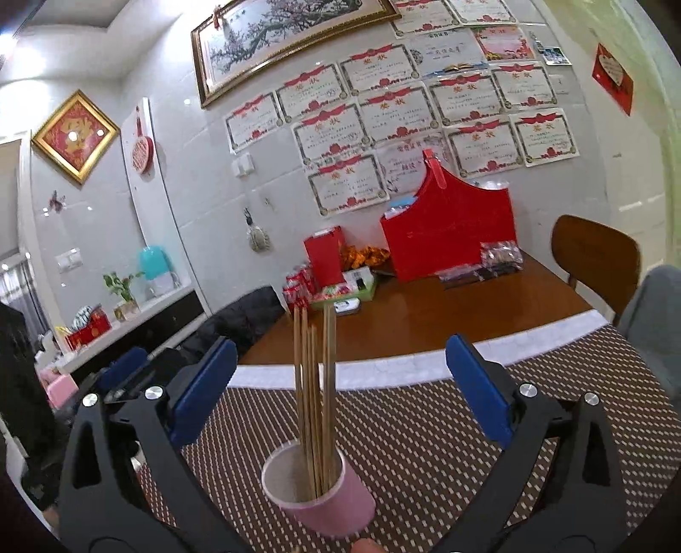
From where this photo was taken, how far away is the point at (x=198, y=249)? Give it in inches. 48.6
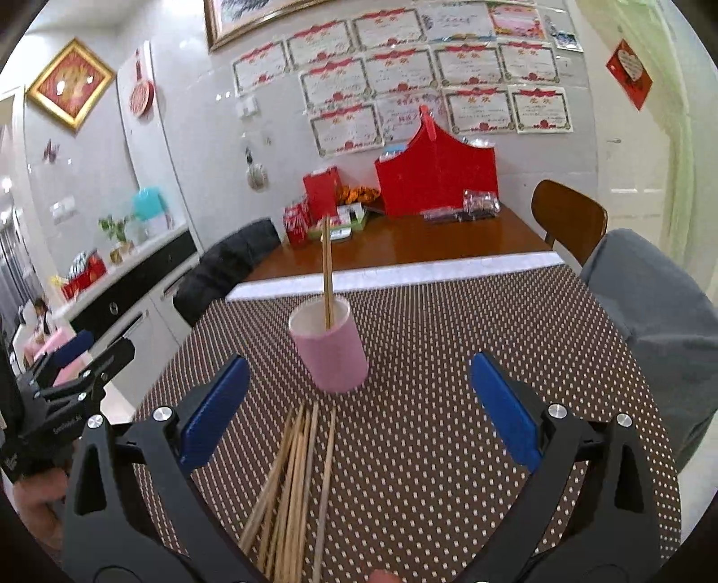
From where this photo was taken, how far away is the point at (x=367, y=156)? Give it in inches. 40.8
